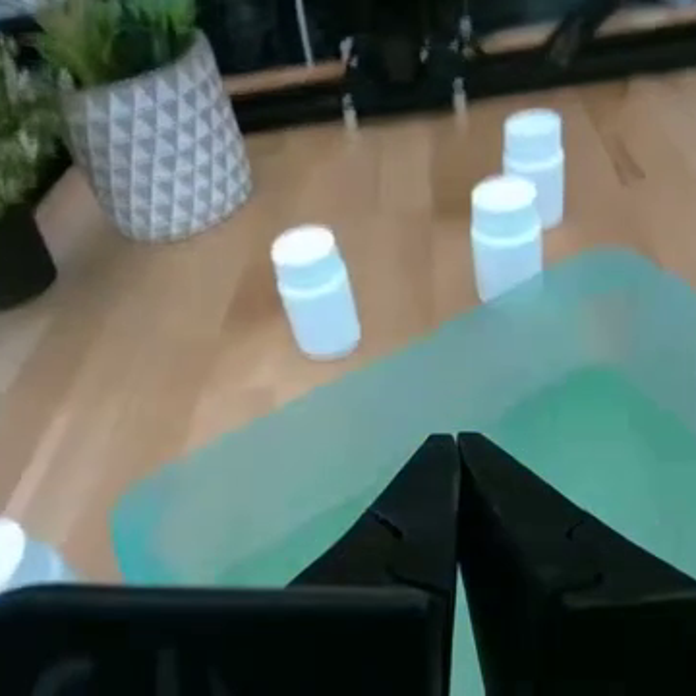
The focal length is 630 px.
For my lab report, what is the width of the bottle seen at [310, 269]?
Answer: 0.037 m.
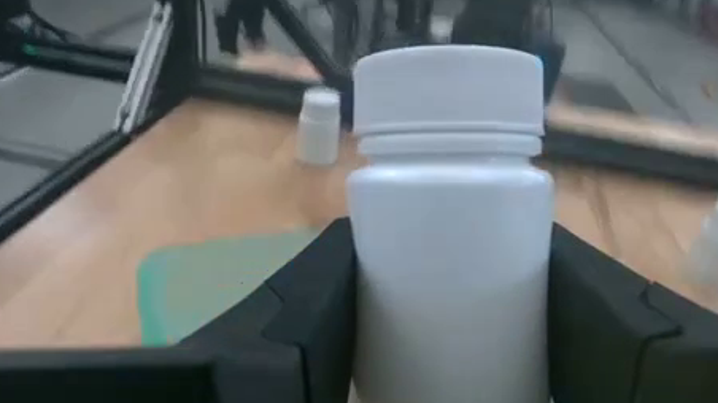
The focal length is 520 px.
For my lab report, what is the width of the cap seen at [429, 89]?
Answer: 0.014 m.
